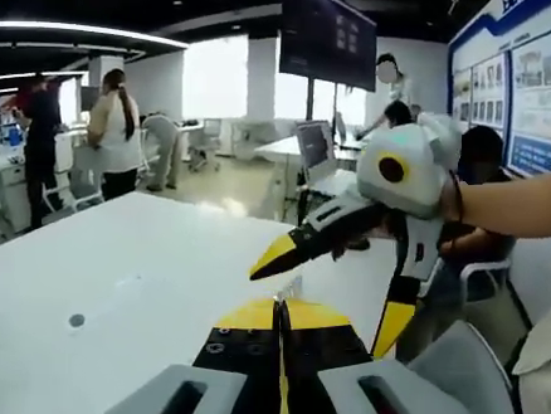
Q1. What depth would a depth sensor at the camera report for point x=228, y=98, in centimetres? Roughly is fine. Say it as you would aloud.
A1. four hundred ninety-seven centimetres

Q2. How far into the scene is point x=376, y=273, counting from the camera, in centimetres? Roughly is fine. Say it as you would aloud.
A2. sixty-six centimetres

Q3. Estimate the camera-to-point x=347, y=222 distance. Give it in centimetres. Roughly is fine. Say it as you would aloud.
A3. twenty-three centimetres

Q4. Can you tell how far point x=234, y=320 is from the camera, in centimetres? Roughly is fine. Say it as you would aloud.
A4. nine centimetres

